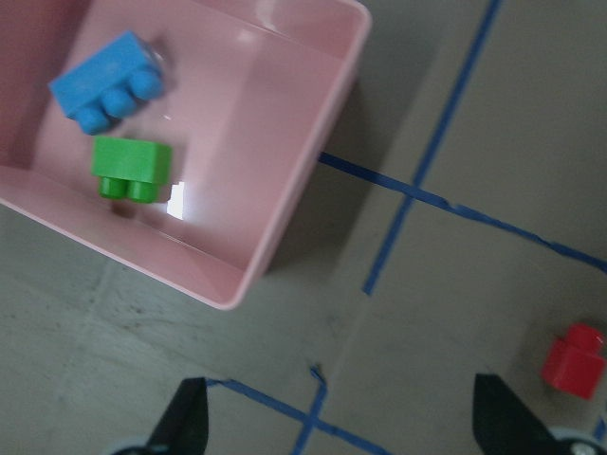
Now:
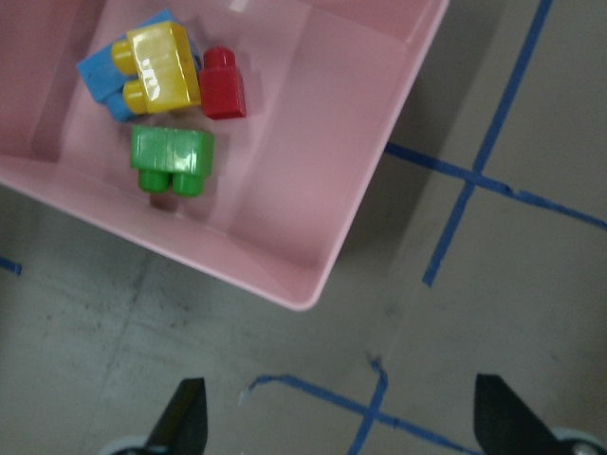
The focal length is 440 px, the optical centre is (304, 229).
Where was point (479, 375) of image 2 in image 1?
on the gripper
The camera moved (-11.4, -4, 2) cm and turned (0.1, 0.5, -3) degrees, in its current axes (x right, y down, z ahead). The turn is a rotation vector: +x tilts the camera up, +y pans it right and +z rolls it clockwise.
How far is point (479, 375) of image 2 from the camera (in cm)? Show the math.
Match in image 1: it moves with the camera, so can't triangulate
Depth: about 39.7 cm
